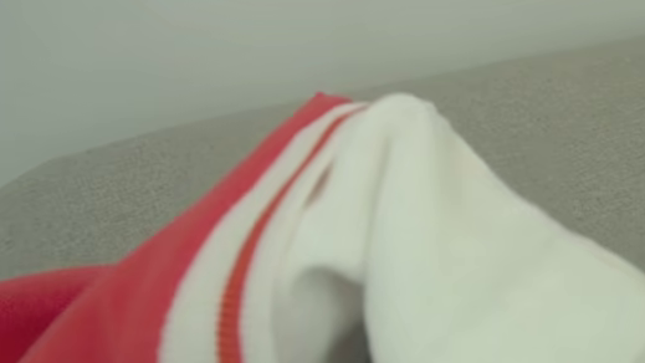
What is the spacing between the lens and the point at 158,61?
476 millimetres

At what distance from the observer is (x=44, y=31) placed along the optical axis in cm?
44.9

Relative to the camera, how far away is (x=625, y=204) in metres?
0.27

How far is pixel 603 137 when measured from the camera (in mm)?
303

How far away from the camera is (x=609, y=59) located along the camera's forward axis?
35.5 cm

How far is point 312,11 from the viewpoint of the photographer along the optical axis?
18.61 inches

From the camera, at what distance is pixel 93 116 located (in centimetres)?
49.3

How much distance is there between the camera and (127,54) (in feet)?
1.54

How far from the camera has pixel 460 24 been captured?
490mm
